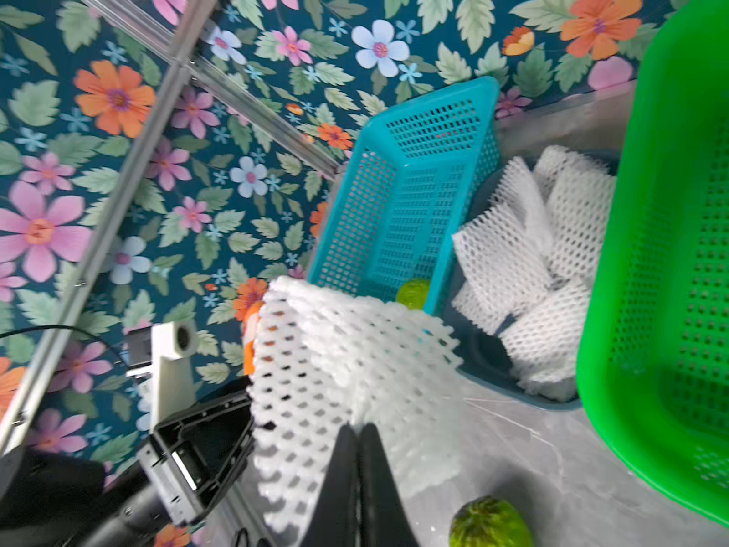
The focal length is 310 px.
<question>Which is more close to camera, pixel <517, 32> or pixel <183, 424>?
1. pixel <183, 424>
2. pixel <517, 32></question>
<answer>1</answer>
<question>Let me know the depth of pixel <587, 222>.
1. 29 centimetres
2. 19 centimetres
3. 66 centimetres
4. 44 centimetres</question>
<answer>1</answer>
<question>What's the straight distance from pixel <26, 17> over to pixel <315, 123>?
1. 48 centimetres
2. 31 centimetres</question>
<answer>1</answer>
